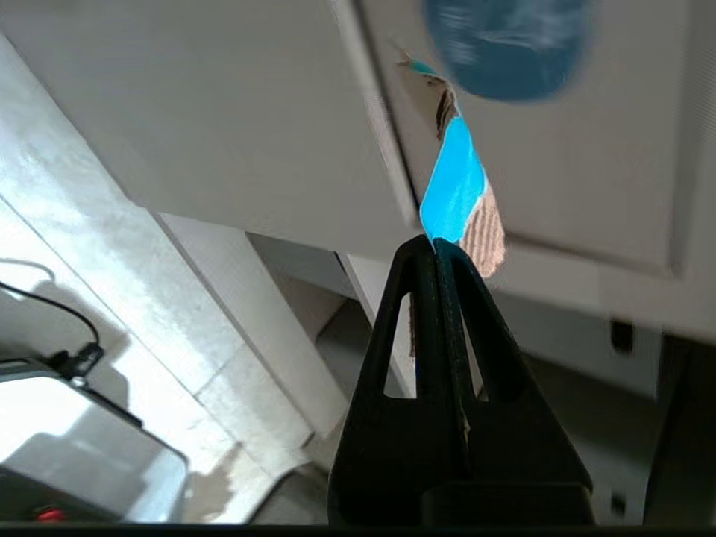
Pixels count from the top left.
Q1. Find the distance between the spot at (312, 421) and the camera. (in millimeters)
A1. Roughly 1140 mm.

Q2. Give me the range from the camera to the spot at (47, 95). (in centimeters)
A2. Roughly 66.1 cm.

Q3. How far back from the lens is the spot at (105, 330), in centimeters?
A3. Roughly 78.6 cm.

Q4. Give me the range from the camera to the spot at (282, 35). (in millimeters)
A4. Roughly 334 mm.

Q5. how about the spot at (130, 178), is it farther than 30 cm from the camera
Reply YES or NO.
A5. YES.

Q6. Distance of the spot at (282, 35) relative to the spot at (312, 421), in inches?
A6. Roughly 37.8 in.

